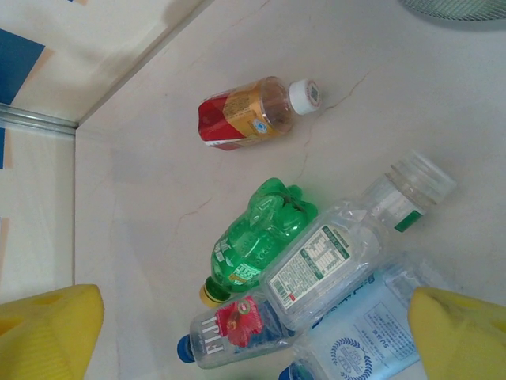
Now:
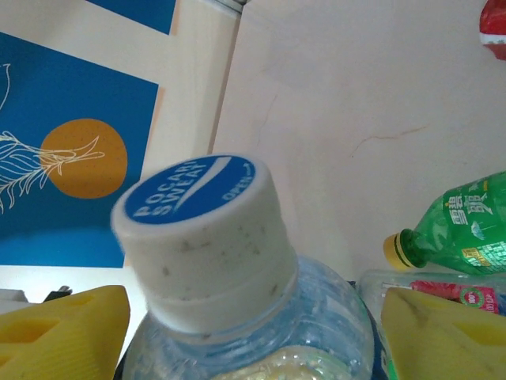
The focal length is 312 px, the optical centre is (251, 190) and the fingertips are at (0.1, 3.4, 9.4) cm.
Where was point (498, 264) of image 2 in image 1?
[249, 278]
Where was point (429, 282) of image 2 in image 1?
[223, 307]
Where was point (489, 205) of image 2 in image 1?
[228, 243]
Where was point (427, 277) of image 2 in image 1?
[223, 305]
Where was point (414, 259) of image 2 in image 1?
[219, 295]
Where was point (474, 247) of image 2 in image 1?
[232, 272]
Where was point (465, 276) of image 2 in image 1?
[240, 294]
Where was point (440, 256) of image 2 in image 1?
[225, 286]
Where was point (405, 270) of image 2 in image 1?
[217, 306]
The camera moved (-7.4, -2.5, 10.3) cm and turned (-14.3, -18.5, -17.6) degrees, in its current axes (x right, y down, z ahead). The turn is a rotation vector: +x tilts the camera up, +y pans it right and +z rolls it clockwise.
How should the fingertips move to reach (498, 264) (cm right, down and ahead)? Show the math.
In image 1: (249, 278)
Lens distortion: small
Without the rotation = (249, 278) rotated by (14.3, 18.5, 17.6) degrees = (335, 211)
Parallax in x = 335 - 498 = -163 px
Pixels from centre = 335 - 251 = 84 px
Depth = (focal length * move right - pixels from centre * move ahead) / parallax = (312 * (-7.4) - 84 * 10.3) / (-163) = (-2308.8 - 865.2) / (-163) = -3174 / (-163) = 19.5 cm
Right of the camera: about 15.7 cm
Down from the camera: about 4.7 cm
Offset = (right, down, depth) - fingertips = (15.7, 4.7, 19.5) - (0.1, 3.4, 9.4) = (15.6, 1.3, 10.1) cm
Between the fingers? no
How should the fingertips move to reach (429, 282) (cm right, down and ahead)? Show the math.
In image 1: (223, 307)
Lens distortion: small
Without the rotation = (223, 307) rotated by (14.3, 18.5, 17.6) degrees = (301, 227)
Parallax in x = 301 - 429 = -128 px
Pixels from centre = 301 - 251 = 50 px
Depth = (focal length * move right - pixels from centre * move ahead) / parallax = (312 * (-7.4) - 50 * 10.3) / (-128) = (-2308.8 - 515) / (-128) = -2823.8 / (-128) = 22.1 cm
Right of the camera: about 12.8 cm
Down from the camera: about 6.6 cm
Offset = (right, down, depth) - fingertips = (12.8, 6.6, 22.1) - (0.1, 3.4, 9.4) = (12.7, 3.2, 12.7) cm
Between the fingers? no
